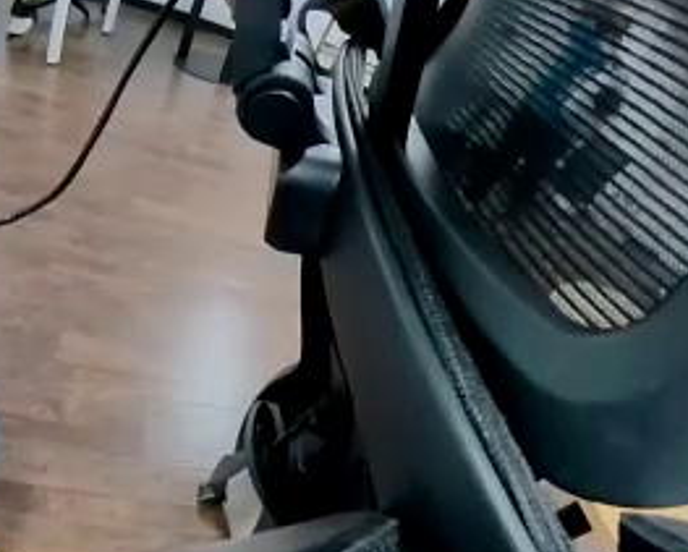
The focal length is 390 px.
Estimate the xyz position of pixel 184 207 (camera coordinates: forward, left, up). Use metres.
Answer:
(1.823, 0.699, 0.292)

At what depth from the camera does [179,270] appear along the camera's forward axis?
1572 mm

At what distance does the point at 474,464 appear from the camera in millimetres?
92

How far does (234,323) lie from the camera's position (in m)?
1.501

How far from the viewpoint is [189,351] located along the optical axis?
1.347m

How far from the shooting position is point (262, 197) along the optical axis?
2115 millimetres

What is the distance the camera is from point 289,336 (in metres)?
1.544

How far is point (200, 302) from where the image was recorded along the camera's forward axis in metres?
1.511

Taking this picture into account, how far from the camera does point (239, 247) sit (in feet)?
5.897

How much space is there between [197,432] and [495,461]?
1.236m

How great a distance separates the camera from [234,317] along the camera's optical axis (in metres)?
1.520

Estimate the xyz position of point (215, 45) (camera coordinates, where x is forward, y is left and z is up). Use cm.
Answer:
(293.3, 103.9, 166.6)

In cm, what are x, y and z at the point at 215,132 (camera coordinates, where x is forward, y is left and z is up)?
(236.0, 75.7, 80.5)

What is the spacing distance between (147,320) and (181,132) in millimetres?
1259

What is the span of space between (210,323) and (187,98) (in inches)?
67.51

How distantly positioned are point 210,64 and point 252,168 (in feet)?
3.756
